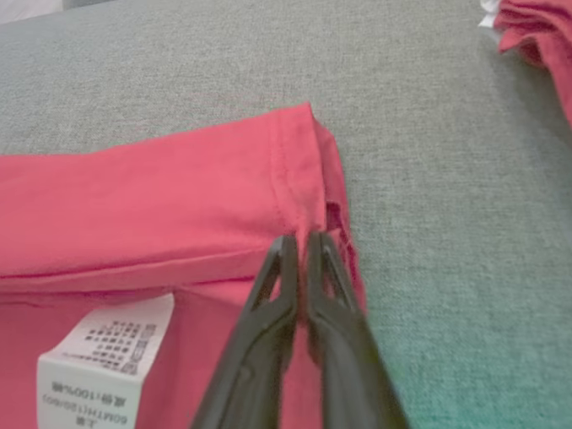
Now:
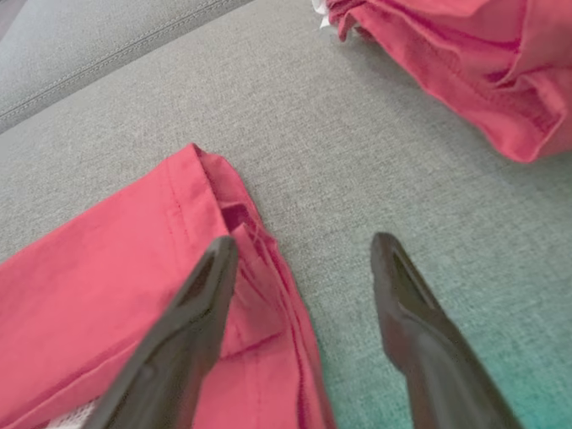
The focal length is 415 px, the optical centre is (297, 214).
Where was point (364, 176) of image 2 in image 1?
[472, 220]
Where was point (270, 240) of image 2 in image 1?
[352, 250]
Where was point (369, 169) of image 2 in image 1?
[480, 213]
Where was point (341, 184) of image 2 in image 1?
[444, 218]
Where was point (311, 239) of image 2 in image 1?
[394, 266]
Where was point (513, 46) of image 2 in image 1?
out of view
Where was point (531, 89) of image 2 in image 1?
out of view
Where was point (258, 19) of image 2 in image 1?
out of view
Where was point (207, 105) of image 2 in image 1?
[324, 64]
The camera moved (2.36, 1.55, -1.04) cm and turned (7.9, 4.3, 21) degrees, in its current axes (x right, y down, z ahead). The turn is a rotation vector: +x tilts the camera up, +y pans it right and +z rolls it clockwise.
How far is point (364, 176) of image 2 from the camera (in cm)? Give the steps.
Same point in image 1: (472, 220)
Lens distortion: small
With the camera's turn undone = (472, 220) rotated by (-7.9, -4.3, -21) degrees = (438, 219)
Disparity in x = 438 - 364 = 74 px
Pixels from centre = 438 - 297 = 141 px
Depth = (focal length * move right - pixels from centre * move ahead) / disparity = (415 * 2.36 - 141 * (-1.04)) / 74 = (979.4 - (-146.64)) / 74 = 1126.04 / 74 = 15.2 cm
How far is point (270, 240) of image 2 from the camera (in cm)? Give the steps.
Same point in image 1: (352, 250)
Lens distortion: small
With the camera's turn undone = (352, 250) rotated by (-7.9, -4.3, -21) degrees = (342, 290)
Disparity in x = 342 - 270 = 72 px
Pixels from centre = 342 - 297 = 45 px
Depth = (focal length * move right - pixels from centre * move ahead) / disparity = (415 * 2.36 - 45 * (-1.04)) / 72 = (979.4 - (-46.8)) / 72 = 1026.2 / 72 = 14.3 cm
